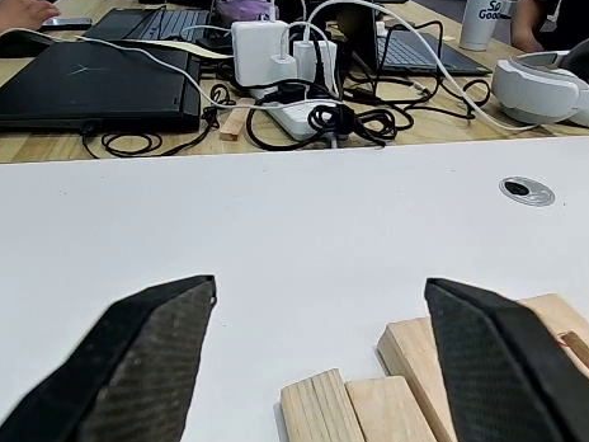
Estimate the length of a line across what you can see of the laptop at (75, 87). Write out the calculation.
Actual span ≈ 25.9 cm
Edges: (1, 87), (193, 87)
Apparent span = 193 − 1 = 192 px
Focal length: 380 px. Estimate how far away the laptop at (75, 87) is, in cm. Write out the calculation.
Distance from the camera = focal length × actual span ÷ apparent span = 380 × 25.9 ÷ 192 = 51.3 cm
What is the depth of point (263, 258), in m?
0.330
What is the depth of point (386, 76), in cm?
71.6
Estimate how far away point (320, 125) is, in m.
0.476
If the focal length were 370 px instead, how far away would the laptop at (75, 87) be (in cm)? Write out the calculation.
Distance from the camera = focal length × actual span ÷ apparent span = 370 × 25.9 ÷ 192 = 49.9 cm
